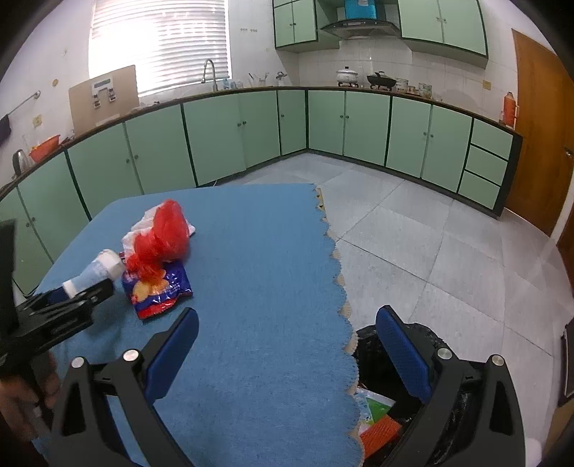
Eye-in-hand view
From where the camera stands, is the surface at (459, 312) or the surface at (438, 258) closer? the surface at (459, 312)
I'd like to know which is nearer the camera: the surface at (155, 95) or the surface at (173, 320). the surface at (173, 320)
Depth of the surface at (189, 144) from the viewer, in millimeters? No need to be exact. 1407 mm
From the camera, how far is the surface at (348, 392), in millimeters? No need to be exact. 137 mm
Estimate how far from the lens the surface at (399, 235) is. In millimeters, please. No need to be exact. 1130 mm
